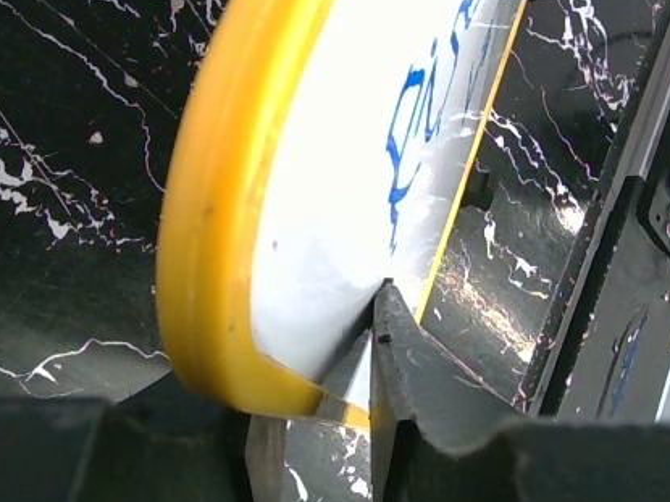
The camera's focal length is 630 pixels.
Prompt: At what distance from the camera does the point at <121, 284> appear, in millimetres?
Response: 244mm

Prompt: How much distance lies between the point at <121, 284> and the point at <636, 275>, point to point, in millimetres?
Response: 385mm

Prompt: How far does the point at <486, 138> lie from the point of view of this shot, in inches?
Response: 14.7in

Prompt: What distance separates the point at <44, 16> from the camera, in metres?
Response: 0.223m

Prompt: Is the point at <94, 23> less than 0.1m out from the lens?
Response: No

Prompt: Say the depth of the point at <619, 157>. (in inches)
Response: 18.4in

